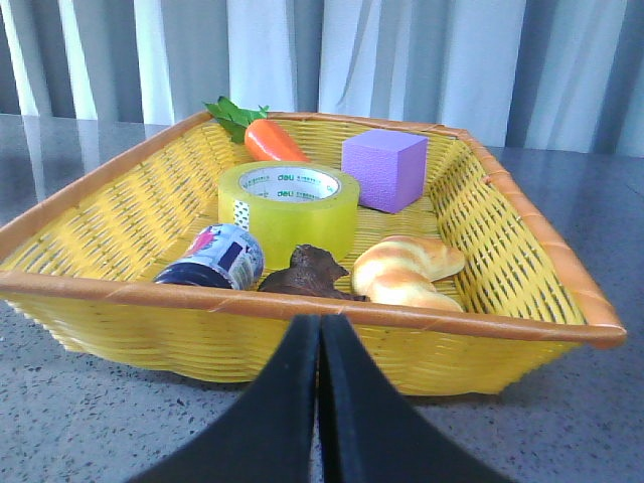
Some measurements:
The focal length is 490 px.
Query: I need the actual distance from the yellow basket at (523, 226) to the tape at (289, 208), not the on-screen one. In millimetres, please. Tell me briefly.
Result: About 150 millimeters, straight-line.
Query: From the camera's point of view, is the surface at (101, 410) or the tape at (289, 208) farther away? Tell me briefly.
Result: Probably the tape at (289, 208).
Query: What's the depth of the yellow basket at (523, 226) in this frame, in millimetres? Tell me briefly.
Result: Maybe 307 millimeters.
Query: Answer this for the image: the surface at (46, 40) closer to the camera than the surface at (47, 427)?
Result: no
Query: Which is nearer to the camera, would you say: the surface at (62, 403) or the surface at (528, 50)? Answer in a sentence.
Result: That's the surface at (62, 403).
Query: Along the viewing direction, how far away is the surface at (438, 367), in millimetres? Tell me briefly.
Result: 232 millimeters from the camera.
